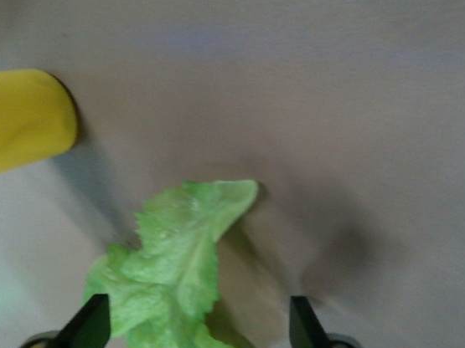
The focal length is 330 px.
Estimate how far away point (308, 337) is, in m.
0.115
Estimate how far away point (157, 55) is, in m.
0.139
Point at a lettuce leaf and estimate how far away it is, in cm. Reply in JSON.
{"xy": [161, 285], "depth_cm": 17.0}
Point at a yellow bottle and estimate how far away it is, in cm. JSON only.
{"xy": [14, 116], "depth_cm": 14.7}
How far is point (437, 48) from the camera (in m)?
0.093
